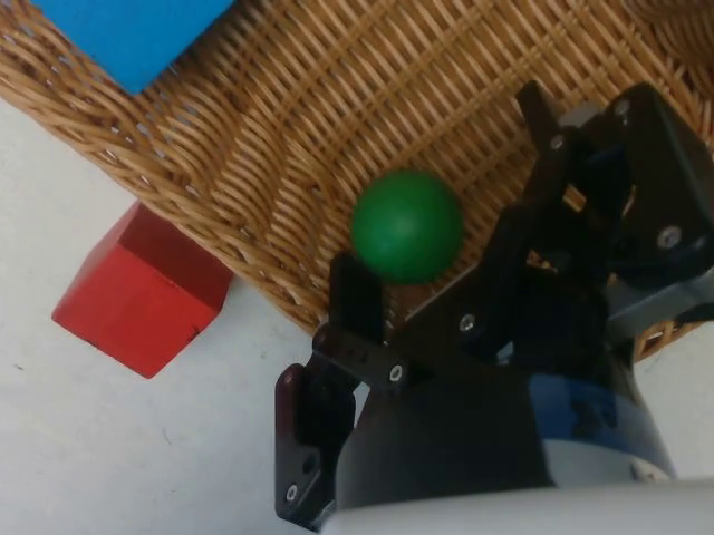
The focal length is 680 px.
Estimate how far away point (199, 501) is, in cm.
41.2
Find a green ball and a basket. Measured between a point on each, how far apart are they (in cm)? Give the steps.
Green ball: pixel (407, 223), depth: about 24.8 cm
Basket: pixel (253, 144), depth: about 26.0 cm
Difference in the image plane: about 6.6 cm
Depth difference = 26.0 - 24.8 = 1.2 cm
Straight-line distance = sqrt(difference in the image plane^2 + depth difference^2) = sqrt(6.6^2 + 1.2^2) = 6.7 cm
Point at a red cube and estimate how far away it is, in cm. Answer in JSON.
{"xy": [147, 289], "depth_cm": 26.4}
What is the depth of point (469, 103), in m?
0.260
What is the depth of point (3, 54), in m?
0.208
